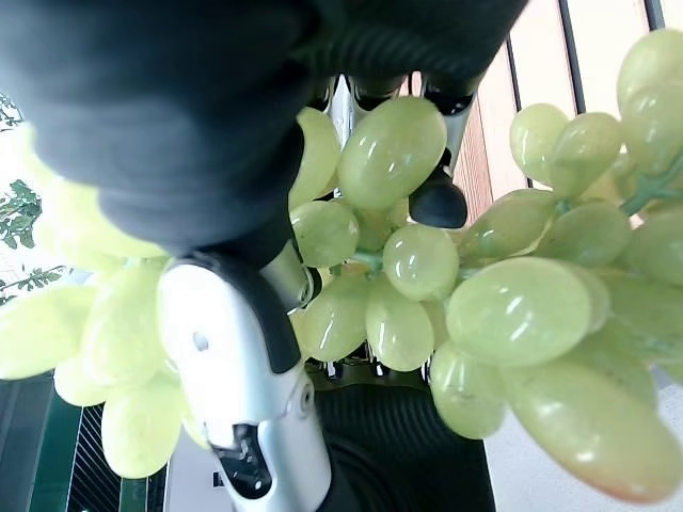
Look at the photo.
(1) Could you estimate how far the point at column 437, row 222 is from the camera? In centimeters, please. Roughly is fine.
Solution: 10 cm
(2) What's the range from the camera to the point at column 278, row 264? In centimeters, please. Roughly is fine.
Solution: 7 cm
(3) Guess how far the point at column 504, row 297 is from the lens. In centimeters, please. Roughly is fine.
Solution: 8 cm
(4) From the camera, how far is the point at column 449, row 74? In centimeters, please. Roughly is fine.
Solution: 7 cm
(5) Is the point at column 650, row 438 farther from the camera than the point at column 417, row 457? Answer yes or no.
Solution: no
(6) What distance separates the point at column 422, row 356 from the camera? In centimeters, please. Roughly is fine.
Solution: 11 cm
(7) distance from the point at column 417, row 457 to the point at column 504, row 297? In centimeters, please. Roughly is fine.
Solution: 10 cm
